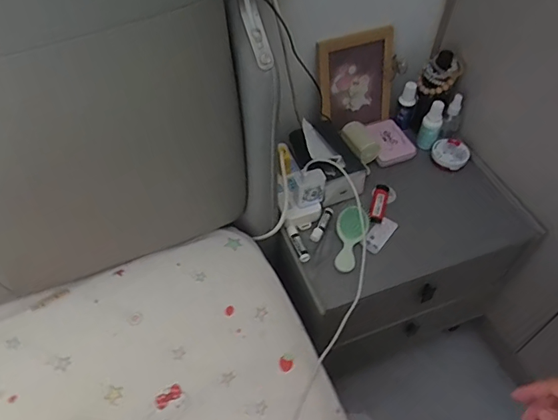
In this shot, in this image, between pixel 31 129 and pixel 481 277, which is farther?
pixel 481 277

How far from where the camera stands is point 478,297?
32.58 inches

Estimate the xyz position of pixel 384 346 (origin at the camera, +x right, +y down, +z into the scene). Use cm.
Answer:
(25.2, 32.4, 109.0)

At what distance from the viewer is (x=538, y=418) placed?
416 millimetres

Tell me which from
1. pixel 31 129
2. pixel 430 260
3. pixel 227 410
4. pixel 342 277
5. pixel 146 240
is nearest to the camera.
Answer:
pixel 31 129

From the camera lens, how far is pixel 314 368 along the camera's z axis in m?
0.612

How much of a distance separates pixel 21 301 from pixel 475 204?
765 millimetres

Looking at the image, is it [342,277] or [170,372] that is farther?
[342,277]

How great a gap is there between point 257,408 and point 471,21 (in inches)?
27.13

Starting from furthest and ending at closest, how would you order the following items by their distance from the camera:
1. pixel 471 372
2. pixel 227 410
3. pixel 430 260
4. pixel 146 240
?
pixel 471 372 → pixel 430 260 → pixel 146 240 → pixel 227 410

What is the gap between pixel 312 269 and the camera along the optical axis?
0.736 m

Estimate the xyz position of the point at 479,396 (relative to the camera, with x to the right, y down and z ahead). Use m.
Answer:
(0.440, 0.408, 1.004)

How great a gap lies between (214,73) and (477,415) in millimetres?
937

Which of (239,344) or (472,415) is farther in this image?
(472,415)

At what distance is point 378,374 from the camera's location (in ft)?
3.678

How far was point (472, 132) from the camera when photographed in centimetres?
91.0

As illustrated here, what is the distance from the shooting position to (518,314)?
802 mm

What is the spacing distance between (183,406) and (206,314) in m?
0.123

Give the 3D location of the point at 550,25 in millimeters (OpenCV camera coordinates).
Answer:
(302, -205, 509)

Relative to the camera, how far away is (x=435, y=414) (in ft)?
3.510

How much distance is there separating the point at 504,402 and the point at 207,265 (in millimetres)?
732

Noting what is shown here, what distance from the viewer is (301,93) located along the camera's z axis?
772mm

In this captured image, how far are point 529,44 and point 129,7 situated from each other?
0.492 m
